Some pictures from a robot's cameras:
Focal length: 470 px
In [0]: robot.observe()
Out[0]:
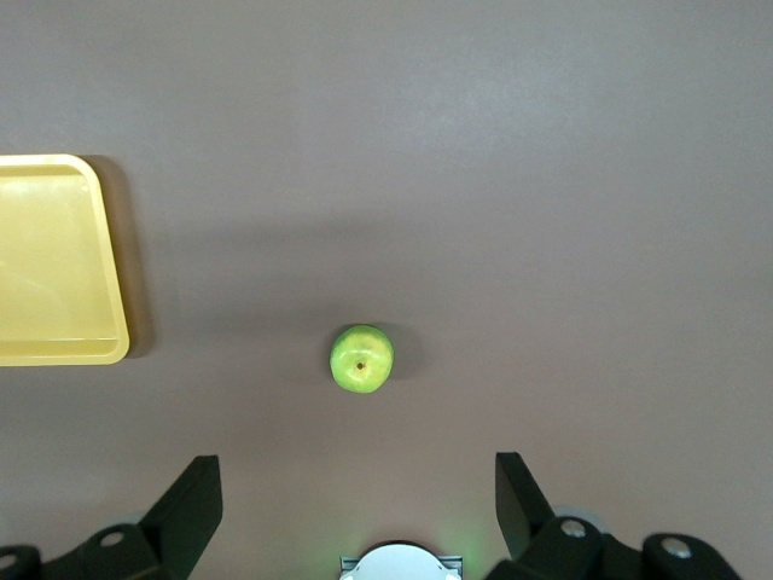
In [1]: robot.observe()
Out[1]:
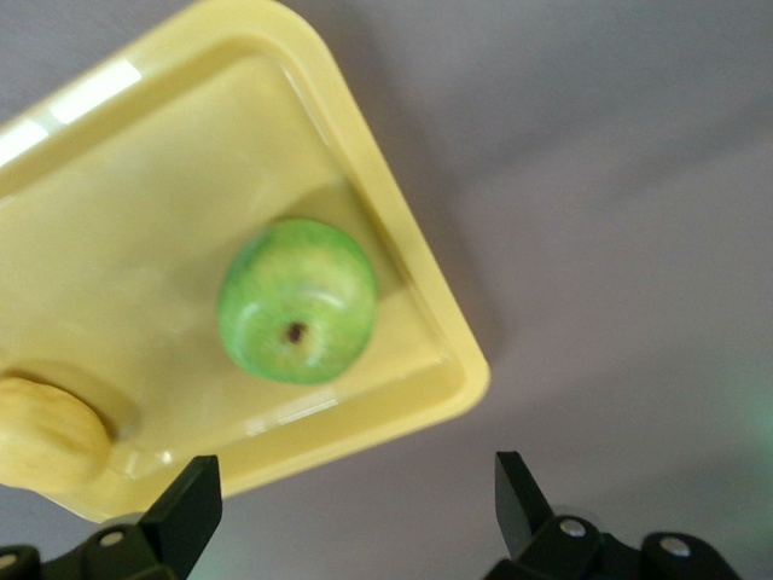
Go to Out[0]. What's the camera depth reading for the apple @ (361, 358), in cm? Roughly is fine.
55
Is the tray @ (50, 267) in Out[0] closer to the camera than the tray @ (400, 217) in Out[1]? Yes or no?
No
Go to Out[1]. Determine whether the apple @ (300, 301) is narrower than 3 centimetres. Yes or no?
No
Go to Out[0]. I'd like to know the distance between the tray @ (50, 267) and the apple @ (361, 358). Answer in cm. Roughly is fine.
42
